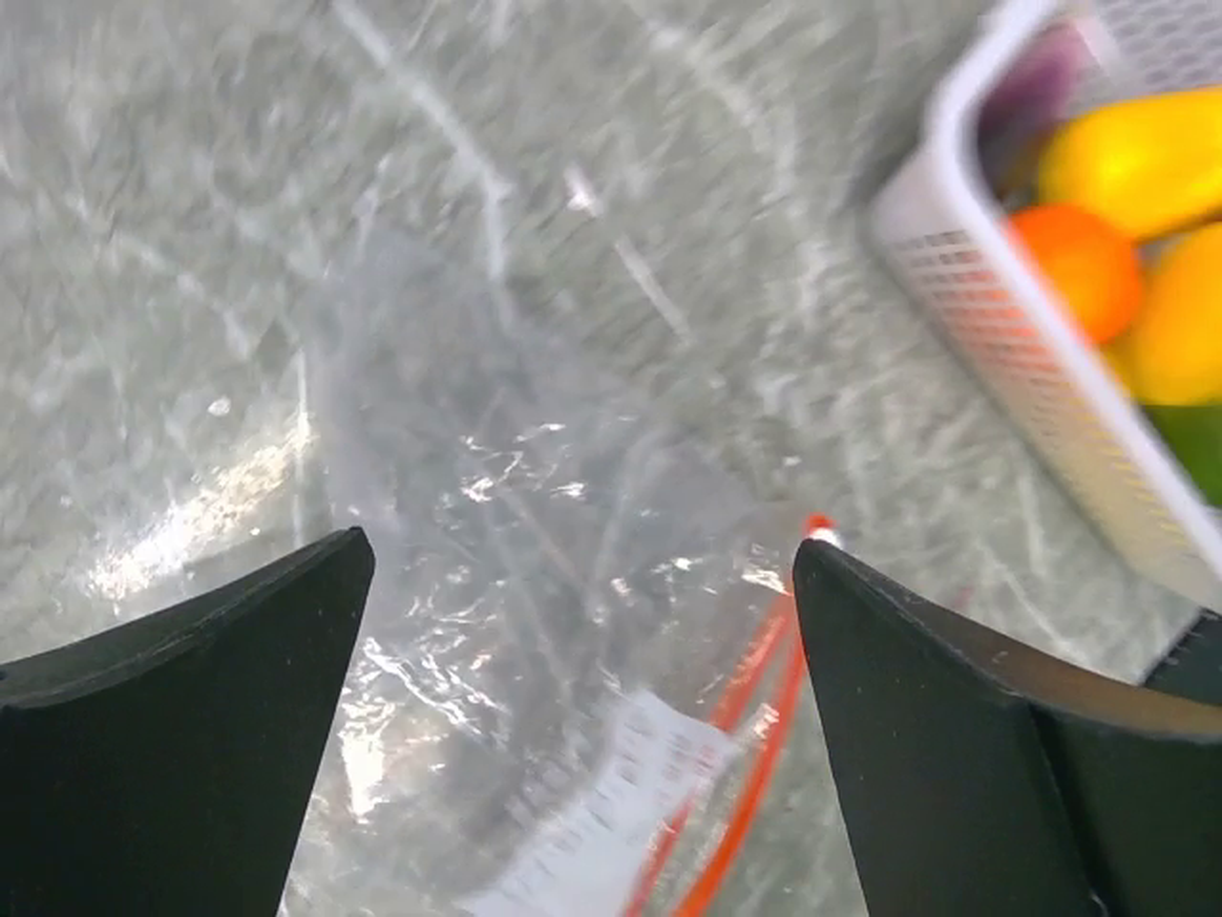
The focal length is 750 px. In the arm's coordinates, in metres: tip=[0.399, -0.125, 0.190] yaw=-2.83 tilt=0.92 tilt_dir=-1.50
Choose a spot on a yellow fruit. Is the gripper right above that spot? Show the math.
Yellow fruit: pixel (1138, 161)
Going straight down, the gripper lands at: (470, 503)
Offset right in the image ≈ 0.289 m
Offset up in the image ≈ 0.158 m
Image right, in the arm's axes = (cos(yaw), sin(yaw)) = (cos(-2.83), sin(-2.83)) = (-0.952, -0.307)
Image up, in the arm's axes = (-sin(yaw), cos(yaw)) = (0.307, -0.952)
Move = offset right × image right + offset up × image up = 0.289 × (-0.952, -0.307) + 0.158 × (0.307, -0.952) = (-0.227, -0.239) m
New position = tip + move = (0.399, -0.125) + (-0.227, -0.239) = (0.172, -0.364) m
Distance to move = √((-0.227)² + (-0.239)²) = 0.330 m
Lined up (within 0.02 m)? 0.330 ≥ 0.02, so no
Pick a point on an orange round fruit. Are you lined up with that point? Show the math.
Orange round fruit: pixel (1083, 256)
Going straight down, the gripper lands at: (470, 503)
Offset right in the image ≈ 0.259 m
Offset up in the image ≈ 0.112 m
Image right, in the arm's axes = (cos(yaw), sin(yaw)) = (cos(-2.83), sin(-2.83)) = (-0.952, -0.307)
Image up, in the arm's axes = (-sin(yaw), cos(yaw)) = (0.307, -0.952)
Move = offset right × image right + offset up × image up = 0.259 × (-0.952, -0.307) + 0.112 × (0.307, -0.952) = (-0.212, -0.186) m
New position = tip + move = (0.399, -0.125) + (-0.212, -0.186) = (0.187, -0.311) m
Distance to move = √((-0.212)² + (-0.186)²) = 0.282 m
Lined up (within 0.02 m)? 0.282 ≥ 0.02, so no
